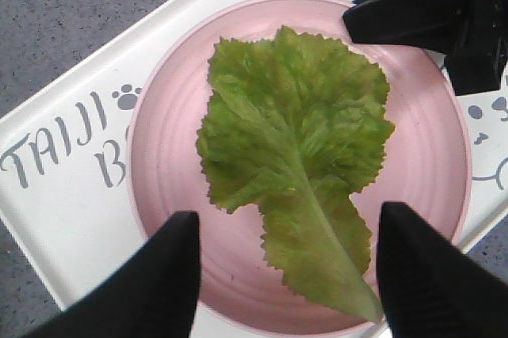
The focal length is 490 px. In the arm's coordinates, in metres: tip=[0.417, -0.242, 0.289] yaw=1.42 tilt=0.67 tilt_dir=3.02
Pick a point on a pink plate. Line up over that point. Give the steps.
Pink plate: at (425, 173)
Spot straight below the gripper: (285, 250)
Offset right in the picture ~ 0.090 m
Offset up in the picture ~ 0.049 m
Picture right, in the arm's axes = (cos(yaw), sin(yaw)) = (cos(1.42), sin(1.42)) = (0.150, 0.989)
Picture up, in the arm's axes = (-sin(yaw), cos(yaw)) = (-0.989, 0.150)
Move = offset right * picture right + offset up * picture up = 0.090 * (0.150, 0.989) + 0.049 * (-0.989, 0.150) = (-0.035, 0.096) m
Target = tip + move = (0.417, -0.242) + (-0.035, 0.096) = (0.382, -0.146) m
Distance to move = sqrt((-0.035)**2 + 0.096**2) = 0.102 m
Lined up to begin with (within 0.02 m)? 0.102 >= 0.02, so no
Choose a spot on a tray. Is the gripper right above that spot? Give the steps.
Tray: at (53, 156)
Spot straight below the gripper: (285, 250)
Offset right in the picture ~ -0.157 m
Offset up in the picture ~ 0.064 m
Picture right, in the arm's axes = (cos(yaw), sin(yaw)) = (cos(1.42), sin(1.42)) = (0.150, 0.989)
Picture up, in the arm's axes = (-sin(yaw), cos(yaw)) = (-0.989, 0.150)
Move = offset right * picture right + offset up * picture up = -0.157 * (0.150, 0.989) + 0.064 * (-0.989, 0.150) = (-0.087, -0.146) m
Target = tip + move = (0.417, -0.242) + (-0.087, -0.146) = (0.330, -0.388) m
Distance to move = sqrt((-0.087)**2 + (-0.146)**2) = 0.170 m
Lined up (within 0.02 m)? 0.170 >= 0.02, so no
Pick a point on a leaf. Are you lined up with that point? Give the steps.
Leaf: at (294, 131)
Spot straight below the gripper: (285, 250)
Offset right in the picture ~ 0.004 m
Offset up in the picture ~ 0.057 m
Picture right, in the arm's axes = (cos(yaw), sin(yaw)) = (cos(1.42), sin(1.42)) = (0.150, 0.989)
Picture up, in the arm's axes = (-sin(yaw), cos(yaw)) = (-0.989, 0.150)
Move = offset right * picture right + offset up * picture up = 0.004 * (0.150, 0.989) + 0.057 * (-0.989, 0.150) = (-0.056, 0.013) m
Target = tip + move = (0.417, -0.242) + (-0.056, 0.013) = (0.361, -0.229) m
Distance to move = sqrt((-0.056)**2 + 0.013**2) = 0.057 m
Lined up (within 0.02 m)? 0.057 >= 0.02, so no
